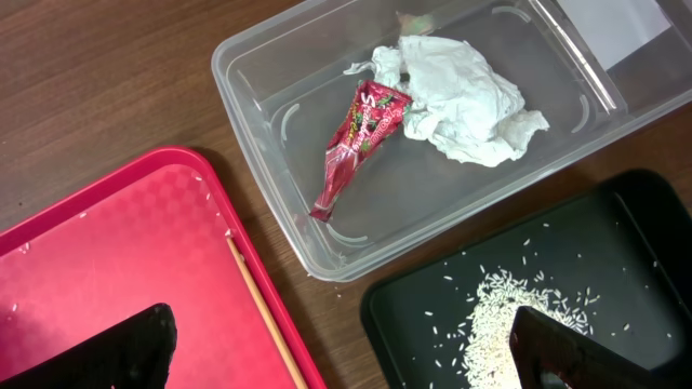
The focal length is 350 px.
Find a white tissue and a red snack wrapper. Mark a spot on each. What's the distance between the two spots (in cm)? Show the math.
White tissue: pixel (469, 117), depth ≈ 27.4 cm
Red snack wrapper: pixel (381, 104), depth ≈ 31.7 cm
Difference in the image plane ≈ 6.8 cm
Depth difference = 31.7 - 27.4 = 4.3 cm
Total distance = √(difference in the image plane² + depth difference²) = √(6.8² + 4.3²) = 8.0 cm
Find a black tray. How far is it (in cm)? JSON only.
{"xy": [619, 230], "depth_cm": 31.1}
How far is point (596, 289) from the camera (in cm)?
30.2
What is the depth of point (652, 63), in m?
0.287
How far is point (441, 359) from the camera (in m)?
0.297
